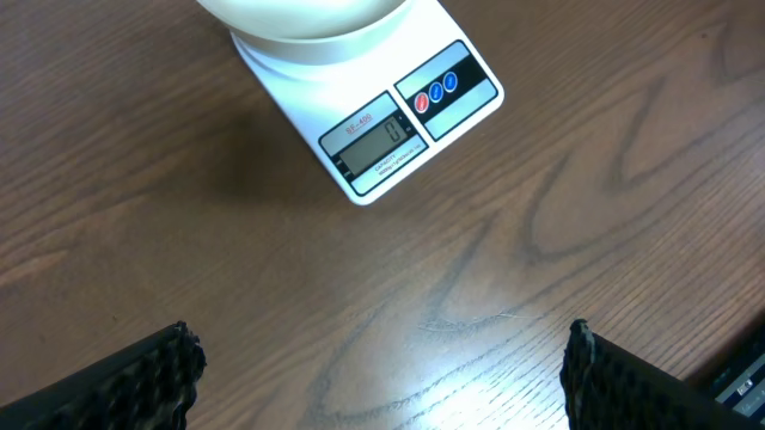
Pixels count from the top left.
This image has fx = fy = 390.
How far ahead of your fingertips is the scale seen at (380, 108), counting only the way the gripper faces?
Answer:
approximately 23.4 cm
